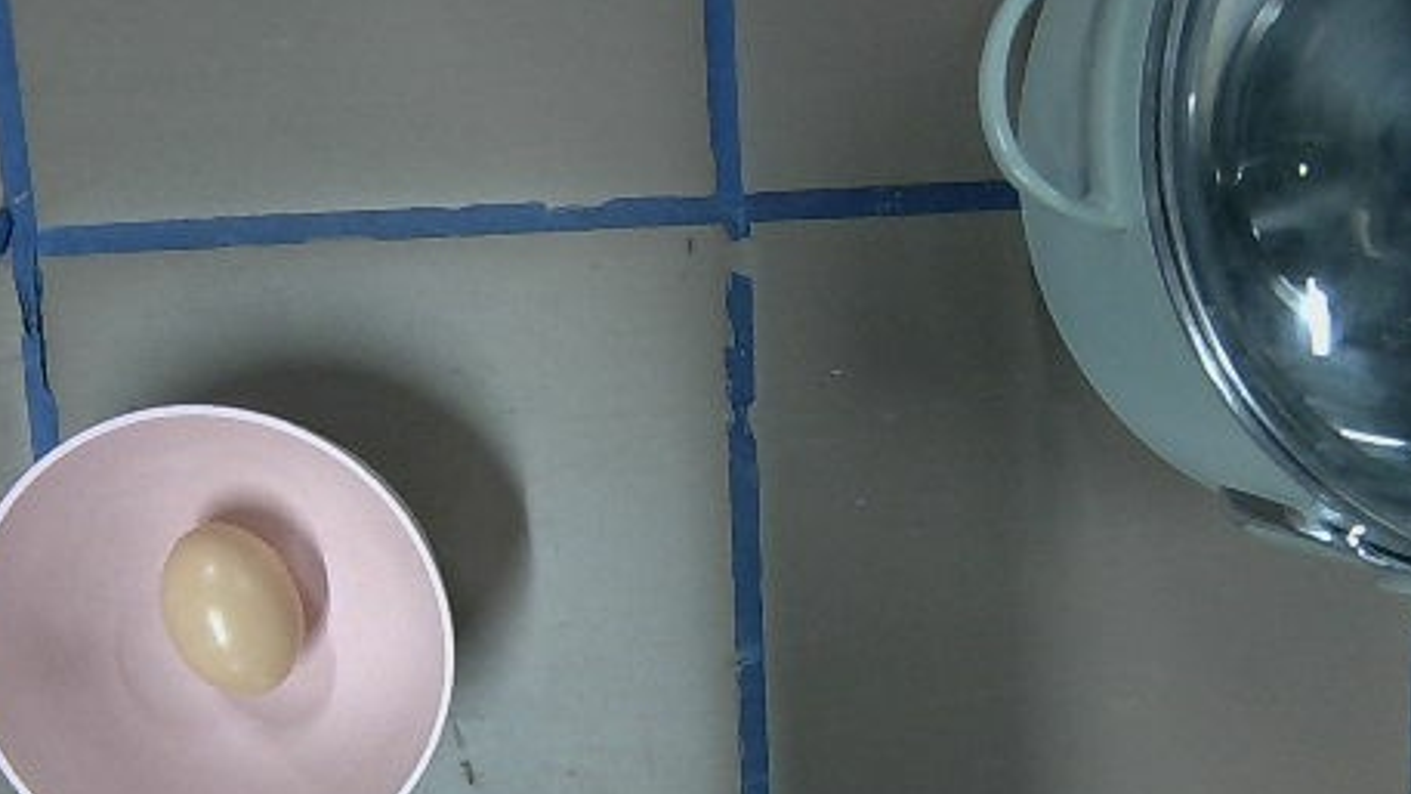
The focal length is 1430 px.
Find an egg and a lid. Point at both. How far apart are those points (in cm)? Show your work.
Egg: pixel (236, 625), depth ≈ 46.3 cm
Lid: pixel (1403, 233), depth ≈ 45.0 cm
Difference across the image ≈ 39.1 cm
Depth difference = 46.3 - 45.0 = 1.3 cm
Straight-line distance = √(difference across the image² + depth difference²) = √(39.1² + 1.3²) = 39.1 cm
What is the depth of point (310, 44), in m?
0.472
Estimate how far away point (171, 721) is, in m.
0.487
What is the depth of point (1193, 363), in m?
0.358
